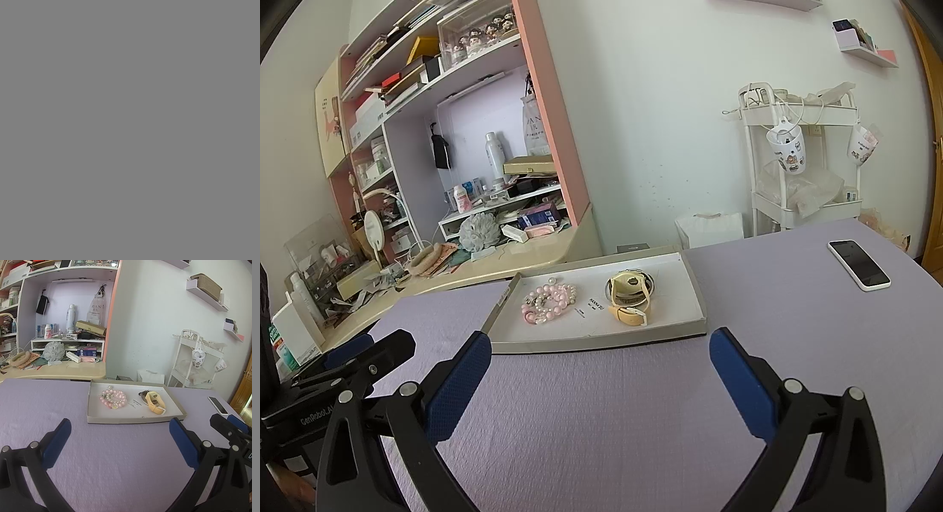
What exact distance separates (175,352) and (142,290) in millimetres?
598

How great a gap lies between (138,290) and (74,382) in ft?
2.63

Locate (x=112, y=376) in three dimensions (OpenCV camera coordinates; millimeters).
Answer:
(-114, -81, 1016)

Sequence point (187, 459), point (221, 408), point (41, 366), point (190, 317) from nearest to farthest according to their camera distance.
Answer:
point (187, 459) < point (221, 408) < point (41, 366) < point (190, 317)

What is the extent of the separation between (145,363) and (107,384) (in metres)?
0.64

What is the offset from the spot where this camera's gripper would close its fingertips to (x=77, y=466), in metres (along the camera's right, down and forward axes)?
(-0.083, 0.118, 0.045)

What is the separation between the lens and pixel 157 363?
3.332 ft

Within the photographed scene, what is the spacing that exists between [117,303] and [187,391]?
742 millimetres

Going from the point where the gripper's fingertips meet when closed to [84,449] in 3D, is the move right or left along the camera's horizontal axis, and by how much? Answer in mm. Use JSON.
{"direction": "left", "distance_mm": 78}

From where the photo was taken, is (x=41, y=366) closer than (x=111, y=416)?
No

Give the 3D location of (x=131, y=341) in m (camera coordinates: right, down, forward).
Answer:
(0.042, -0.349, 0.886)

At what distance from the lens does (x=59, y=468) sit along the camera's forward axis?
6.22 inches

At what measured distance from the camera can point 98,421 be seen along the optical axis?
274 mm

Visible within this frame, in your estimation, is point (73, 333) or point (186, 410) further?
point (73, 333)

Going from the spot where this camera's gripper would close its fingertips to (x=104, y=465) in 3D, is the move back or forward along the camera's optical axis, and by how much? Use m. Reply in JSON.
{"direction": "forward", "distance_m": 0.062}

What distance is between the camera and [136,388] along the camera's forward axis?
1.511 ft

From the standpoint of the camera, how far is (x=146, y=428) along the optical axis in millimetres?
298

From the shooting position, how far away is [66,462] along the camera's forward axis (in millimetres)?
174

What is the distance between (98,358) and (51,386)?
37.4 cm

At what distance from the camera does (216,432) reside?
309 millimetres

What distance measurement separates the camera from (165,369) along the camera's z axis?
1059 mm

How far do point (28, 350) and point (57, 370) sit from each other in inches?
15.37

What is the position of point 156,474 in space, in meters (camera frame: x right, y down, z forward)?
(0.065, 0.179, 0.188)

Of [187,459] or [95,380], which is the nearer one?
[187,459]

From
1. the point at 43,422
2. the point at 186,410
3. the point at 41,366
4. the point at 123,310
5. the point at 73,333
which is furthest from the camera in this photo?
the point at 123,310

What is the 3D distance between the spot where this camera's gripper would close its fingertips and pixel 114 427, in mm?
168

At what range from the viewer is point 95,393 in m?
0.38
